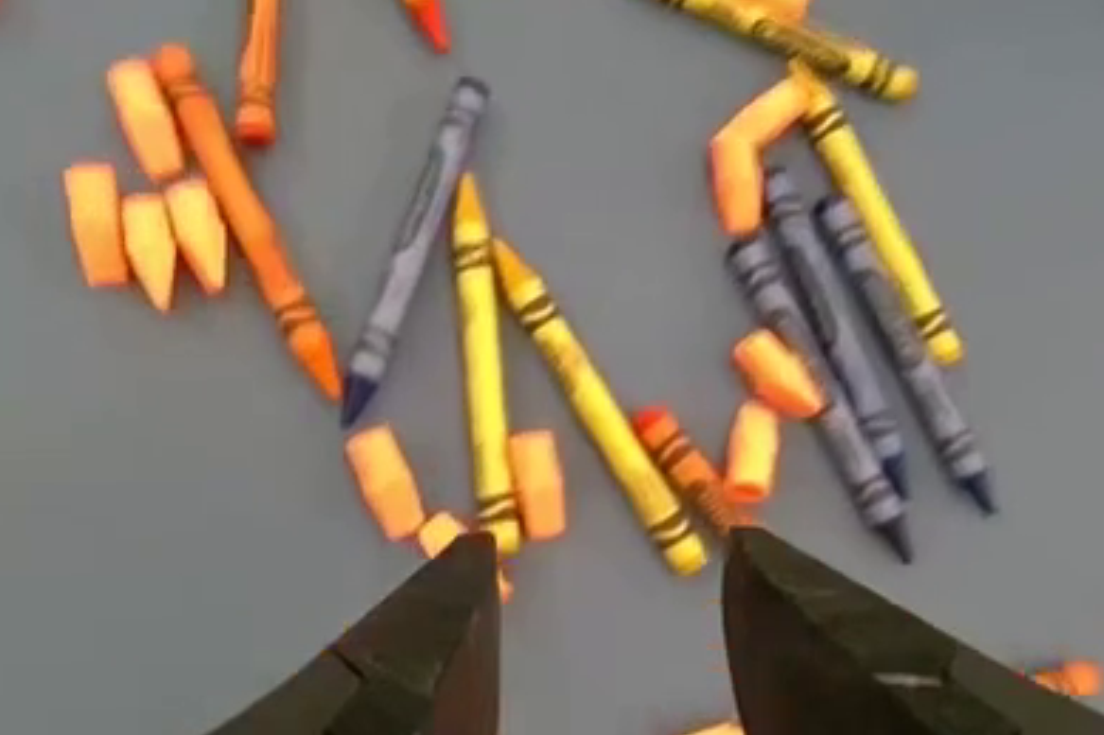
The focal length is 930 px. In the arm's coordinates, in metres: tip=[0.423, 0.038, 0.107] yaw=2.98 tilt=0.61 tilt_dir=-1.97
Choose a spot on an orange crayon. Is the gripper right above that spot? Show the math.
Orange crayon: at (174, 66)
Where the gripper would land: (492, 615)
Gap right in the image: about -0.078 m
Gap up in the image: about 0.124 m
Image right, in the arm's axes = (cos(yaw), sin(yaw)) = (cos(2.98), sin(2.98)) = (-0.987, 0.161)
Image up, in the arm's axes = (-sin(yaw), cos(yaw)) = (-0.161, -0.987)
Move = gap right * image right + gap up * image up = -0.078 * (-0.987, 0.161) + 0.124 * (-0.161, -0.987) = (0.057, -0.135) m
Goal = tip + move = (0.423, 0.038) + (0.057, -0.135) = (0.480, -0.097) m
Length of the move = sqrt(0.057^2 + (-0.135)^2) = 0.147 m
Lined up (within 0.02 m)? 0.147 >= 0.02, so no
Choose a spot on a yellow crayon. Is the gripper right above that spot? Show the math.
Yellow crayon: at (529, 296)
Where the gripper would land: (492, 615)
Gap right in the image: about 0.007 m
Gap up in the image: about 0.074 m
Image right, in the arm's axes = (cos(yaw), sin(yaw)) = (cos(2.98), sin(2.98)) = (-0.987, 0.161)
Image up, in the arm's axes = (-sin(yaw), cos(yaw)) = (-0.161, -0.987)
Move = gap right * image right + gap up * image up = 0.007 * (-0.987, 0.161) + 0.074 * (-0.161, -0.987) = (-0.019, -0.072) m
Goal = tip + move = (0.423, 0.038) + (-0.019, -0.072) = (0.404, -0.034) m
Length of the move = sqrt((-0.019)^2 + (-0.072)^2) = 0.074 m
Lined up (within 0.02 m)? 0.074 >= 0.02, so no
